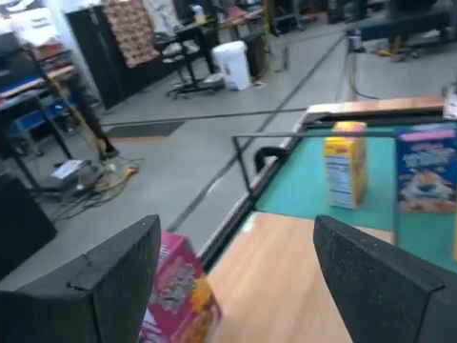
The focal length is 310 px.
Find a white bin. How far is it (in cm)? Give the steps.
Location: (228, 52)
Edges: (228, 43), (234, 88)
Span in pixels = sqrt((234 - 228)^2 + (88 - 43)^2) = 45 px
Actual span ≈ 60.4 cm
Depth = focal length * actual span / span in pixels = 310 * 60.4 / 45 = 416.1 cm
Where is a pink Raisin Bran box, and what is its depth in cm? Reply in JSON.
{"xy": [183, 314], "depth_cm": 28.7}
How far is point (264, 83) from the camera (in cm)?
422.8
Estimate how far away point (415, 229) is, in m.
0.422
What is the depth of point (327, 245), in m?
0.096
